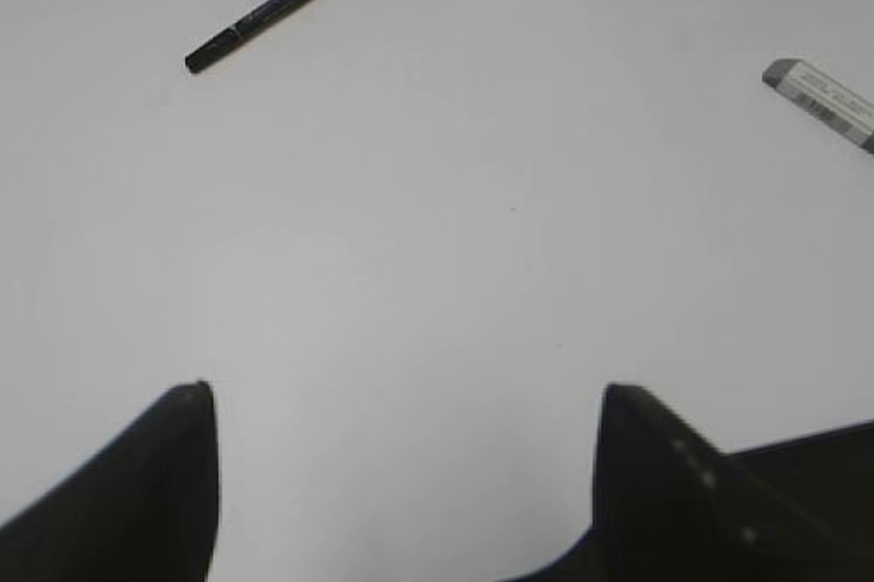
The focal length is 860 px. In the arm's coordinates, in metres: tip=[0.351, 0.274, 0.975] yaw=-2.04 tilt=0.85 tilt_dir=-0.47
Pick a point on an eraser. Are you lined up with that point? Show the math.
Eraser: pixel (822, 97)
Where the gripper would land if lowered vertically: (386, 577)
Gap right in the picture ≈ 0.196 m
Gap up in the picture ≈ 0.205 m
Picture right, in the arm's axes = (cos(yaw), sin(yaw)) = (cos(-2.04), sin(-2.04)) = (-0.452, -0.892)
Picture up, in the arm's axes = (-sin(yaw), cos(yaw)) = (0.892, -0.452)
Move = gap right × picture right + gap up × picture up = 0.196 × (-0.452, -0.892) + 0.205 × (0.892, -0.452) = (0.094, -0.267) m
Target = tip + move = (0.351, 0.274) + (0.094, -0.267) = (0.445, 0.007) m
Distance to move = √(0.094² + (-0.267)²) = 0.283 m
Lined up (within 0.02 m)? 0.283 ≥ 0.02, so no
